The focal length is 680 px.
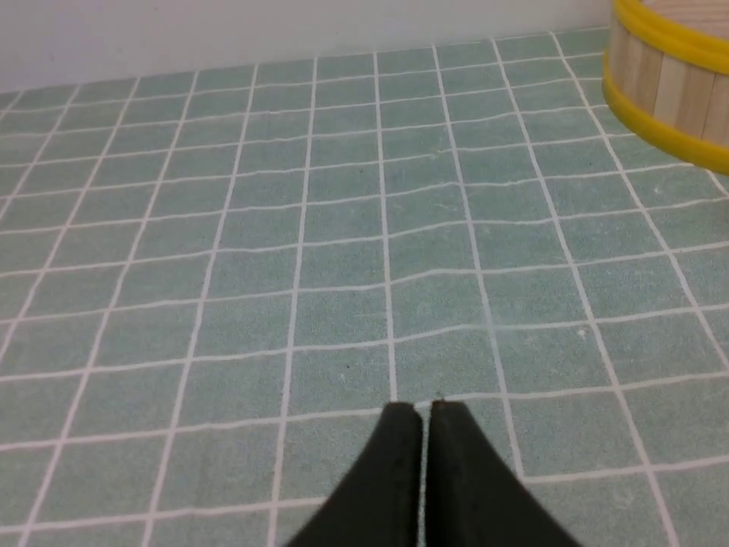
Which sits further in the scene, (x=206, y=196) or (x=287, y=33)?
(x=287, y=33)

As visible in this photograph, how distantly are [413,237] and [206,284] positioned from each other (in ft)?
0.364

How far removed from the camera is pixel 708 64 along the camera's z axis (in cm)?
35.8

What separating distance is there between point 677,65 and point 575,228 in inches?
4.38

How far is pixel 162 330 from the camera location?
0.338 metres

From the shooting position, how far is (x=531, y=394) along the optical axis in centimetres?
28.2

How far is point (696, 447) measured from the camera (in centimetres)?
25.4

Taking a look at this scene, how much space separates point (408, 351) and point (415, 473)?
0.721 feet

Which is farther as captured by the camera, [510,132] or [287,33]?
[287,33]

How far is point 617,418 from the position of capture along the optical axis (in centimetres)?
26.8

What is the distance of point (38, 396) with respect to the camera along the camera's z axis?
317 millimetres

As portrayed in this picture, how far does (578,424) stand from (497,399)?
0.034 m

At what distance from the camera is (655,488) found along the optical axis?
24.4 centimetres

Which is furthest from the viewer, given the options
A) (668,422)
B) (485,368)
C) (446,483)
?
(485,368)

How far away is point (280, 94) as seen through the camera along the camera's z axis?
20.34 inches

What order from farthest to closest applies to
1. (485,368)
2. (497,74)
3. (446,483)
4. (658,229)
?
(497,74) → (658,229) → (485,368) → (446,483)

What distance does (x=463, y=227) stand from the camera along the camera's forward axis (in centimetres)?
37.2

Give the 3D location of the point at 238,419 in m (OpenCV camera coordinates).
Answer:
(-0.053, 0.062, 0.292)

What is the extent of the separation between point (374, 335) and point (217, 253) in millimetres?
111

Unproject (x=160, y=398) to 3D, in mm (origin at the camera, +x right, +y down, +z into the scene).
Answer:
(-89, 55, 307)

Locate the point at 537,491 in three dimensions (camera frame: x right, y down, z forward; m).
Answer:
(0.064, 0.081, 0.249)

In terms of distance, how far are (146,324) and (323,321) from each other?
0.287 ft
